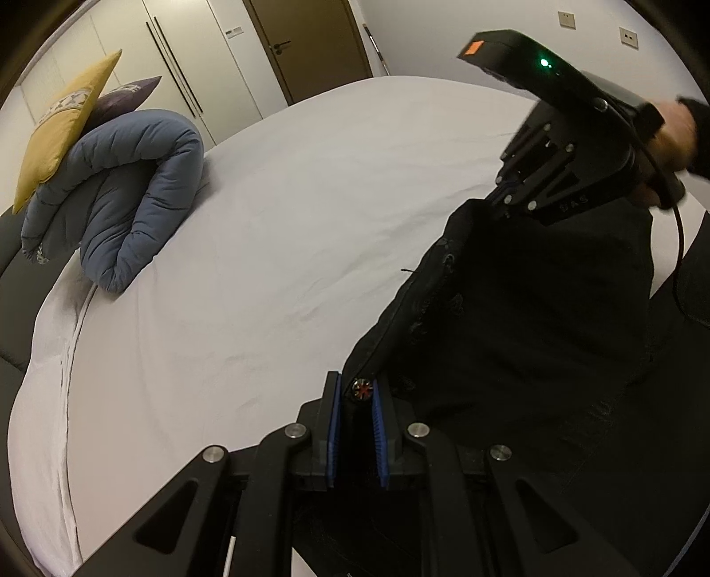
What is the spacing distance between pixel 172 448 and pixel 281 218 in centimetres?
39.3

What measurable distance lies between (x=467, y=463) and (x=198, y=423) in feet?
1.010

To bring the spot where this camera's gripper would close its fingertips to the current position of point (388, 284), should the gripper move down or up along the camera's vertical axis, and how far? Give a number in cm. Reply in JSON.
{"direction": "up", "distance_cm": 5.8}

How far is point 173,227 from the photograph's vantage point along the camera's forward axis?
1.878 feet

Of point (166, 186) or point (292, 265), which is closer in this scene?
point (292, 265)

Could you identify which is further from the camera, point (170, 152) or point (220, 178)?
point (220, 178)

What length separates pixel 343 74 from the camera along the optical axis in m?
2.220

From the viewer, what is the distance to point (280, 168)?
1.932 feet

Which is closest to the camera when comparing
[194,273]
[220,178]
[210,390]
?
[210,390]

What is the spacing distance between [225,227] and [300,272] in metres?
0.260

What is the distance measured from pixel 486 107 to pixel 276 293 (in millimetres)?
743

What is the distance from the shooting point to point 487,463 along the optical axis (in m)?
0.061

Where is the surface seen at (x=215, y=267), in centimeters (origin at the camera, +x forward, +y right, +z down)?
(42.2, -23.1, -6.4)

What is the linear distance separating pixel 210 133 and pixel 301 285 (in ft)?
9.080

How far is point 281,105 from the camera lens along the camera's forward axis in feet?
7.305

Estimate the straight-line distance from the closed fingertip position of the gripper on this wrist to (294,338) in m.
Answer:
0.179

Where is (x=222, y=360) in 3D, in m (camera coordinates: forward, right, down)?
(0.308, -0.160, 0.068)

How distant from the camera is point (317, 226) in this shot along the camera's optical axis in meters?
0.402

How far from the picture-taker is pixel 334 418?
0.082 meters

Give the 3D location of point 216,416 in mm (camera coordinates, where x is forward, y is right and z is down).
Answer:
(265, -154, 126)

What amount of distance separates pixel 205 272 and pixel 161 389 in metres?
0.211

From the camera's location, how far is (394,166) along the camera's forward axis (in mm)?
450

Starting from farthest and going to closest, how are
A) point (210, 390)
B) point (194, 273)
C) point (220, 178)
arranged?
point (220, 178)
point (194, 273)
point (210, 390)

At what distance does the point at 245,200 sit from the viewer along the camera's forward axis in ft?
1.773

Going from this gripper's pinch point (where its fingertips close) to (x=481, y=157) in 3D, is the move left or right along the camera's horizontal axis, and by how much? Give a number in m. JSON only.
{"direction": "right", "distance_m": 0.236}

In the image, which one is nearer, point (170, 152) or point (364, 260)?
point (364, 260)

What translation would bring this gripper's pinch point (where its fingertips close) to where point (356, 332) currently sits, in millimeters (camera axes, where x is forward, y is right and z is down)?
(146, 4, -8)
